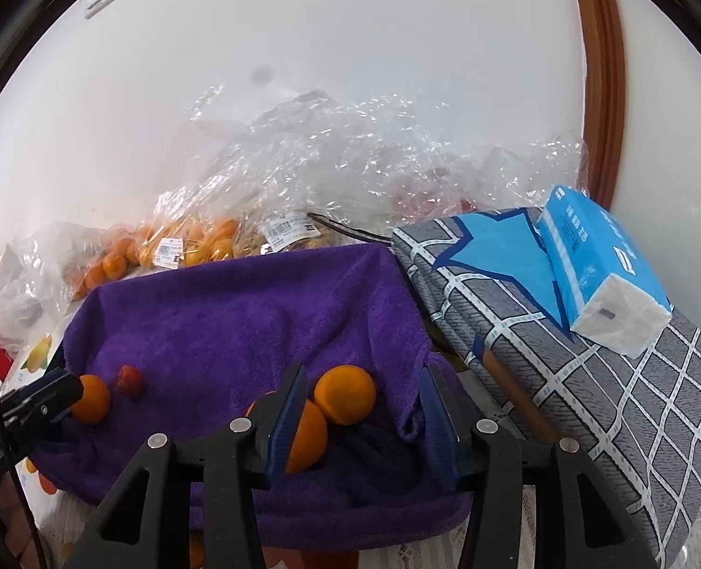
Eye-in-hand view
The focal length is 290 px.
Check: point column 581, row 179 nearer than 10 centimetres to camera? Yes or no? no
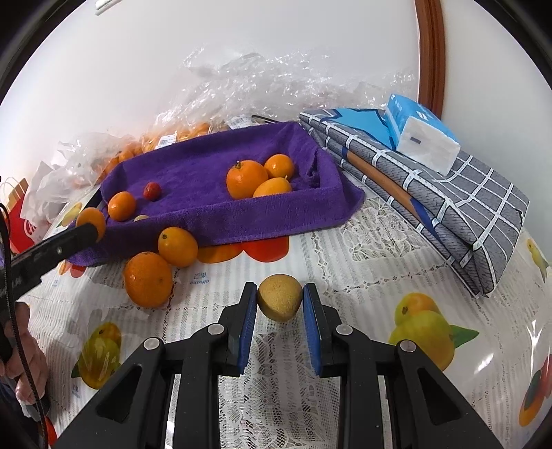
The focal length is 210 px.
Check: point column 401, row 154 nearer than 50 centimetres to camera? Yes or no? yes
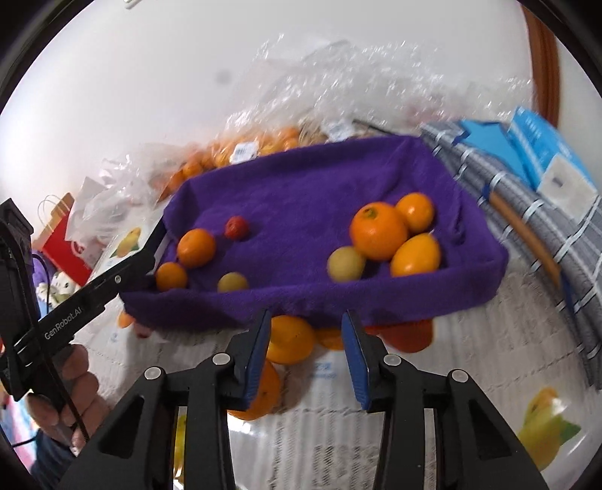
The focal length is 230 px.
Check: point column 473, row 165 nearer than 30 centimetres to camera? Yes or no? yes
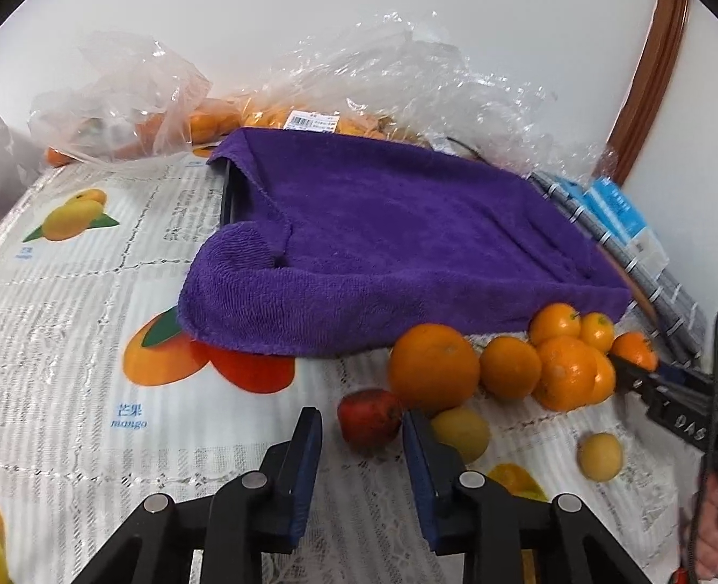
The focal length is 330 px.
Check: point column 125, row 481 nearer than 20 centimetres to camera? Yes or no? yes
